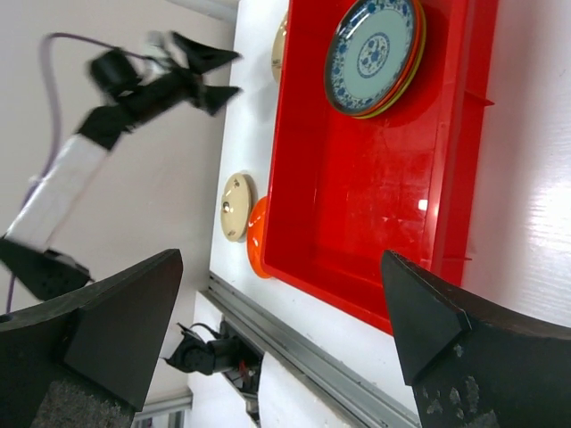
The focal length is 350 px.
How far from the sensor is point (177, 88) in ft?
1.964

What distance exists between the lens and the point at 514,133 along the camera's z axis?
0.306 metres

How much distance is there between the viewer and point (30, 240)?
0.496 meters

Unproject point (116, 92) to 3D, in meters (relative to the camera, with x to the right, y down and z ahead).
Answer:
(-0.280, -0.189, 0.549)

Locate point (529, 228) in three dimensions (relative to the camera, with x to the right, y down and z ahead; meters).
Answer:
(0.197, 0.014, 0.290)

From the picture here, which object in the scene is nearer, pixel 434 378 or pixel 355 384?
pixel 434 378

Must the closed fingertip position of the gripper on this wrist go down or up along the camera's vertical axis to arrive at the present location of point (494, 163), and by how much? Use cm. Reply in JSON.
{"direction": "up", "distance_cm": 6.3}

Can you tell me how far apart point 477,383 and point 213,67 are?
2.015ft

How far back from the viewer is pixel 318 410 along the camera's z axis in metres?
0.487

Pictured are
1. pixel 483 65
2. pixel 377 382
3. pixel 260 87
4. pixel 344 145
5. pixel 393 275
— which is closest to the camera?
pixel 393 275

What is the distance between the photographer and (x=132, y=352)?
4.10 inches

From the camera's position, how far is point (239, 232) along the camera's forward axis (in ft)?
2.469

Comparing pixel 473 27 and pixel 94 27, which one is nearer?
pixel 473 27

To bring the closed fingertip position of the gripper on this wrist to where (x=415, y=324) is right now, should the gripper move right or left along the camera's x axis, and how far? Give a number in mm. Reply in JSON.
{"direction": "right", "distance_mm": 43}

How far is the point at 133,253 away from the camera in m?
0.877

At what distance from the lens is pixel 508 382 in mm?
60

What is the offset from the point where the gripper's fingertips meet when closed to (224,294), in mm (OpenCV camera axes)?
(-161, 182, 696)

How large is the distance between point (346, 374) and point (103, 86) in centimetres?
55.9

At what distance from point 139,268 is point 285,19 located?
67.5cm

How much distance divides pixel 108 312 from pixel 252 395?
2.132ft

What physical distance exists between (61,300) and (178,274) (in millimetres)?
58

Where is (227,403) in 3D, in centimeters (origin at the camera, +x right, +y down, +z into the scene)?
(-14.3, 42.0, 76.0)

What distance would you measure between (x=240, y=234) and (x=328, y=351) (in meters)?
0.337

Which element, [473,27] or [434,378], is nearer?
[434,378]

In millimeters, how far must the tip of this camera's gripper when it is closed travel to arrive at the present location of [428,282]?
65

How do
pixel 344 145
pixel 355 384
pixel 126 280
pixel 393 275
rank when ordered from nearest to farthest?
1. pixel 126 280
2. pixel 393 275
3. pixel 355 384
4. pixel 344 145

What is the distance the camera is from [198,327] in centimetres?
91.8
